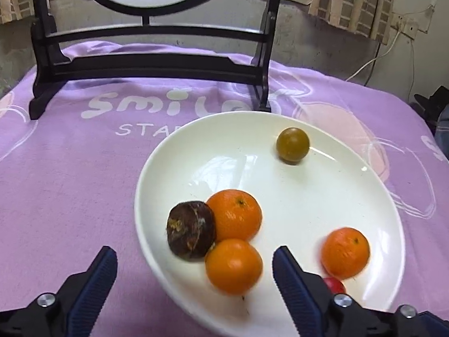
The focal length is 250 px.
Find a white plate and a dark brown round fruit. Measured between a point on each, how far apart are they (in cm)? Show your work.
White plate: at (327, 193), depth ≈ 24.3 cm
Dark brown round fruit: at (189, 224), depth ≈ 16.7 cm
Gap in the image plane ≈ 14.8 cm
Depth gap = 24.3 - 16.7 = 7.6 cm
Straight-line distance = √(gap in the image plane² + depth gap²) = √(14.8² + 7.6²) = 16.6 cm
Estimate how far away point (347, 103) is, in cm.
36.8
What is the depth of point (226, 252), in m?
0.155
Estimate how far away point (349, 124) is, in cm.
32.4
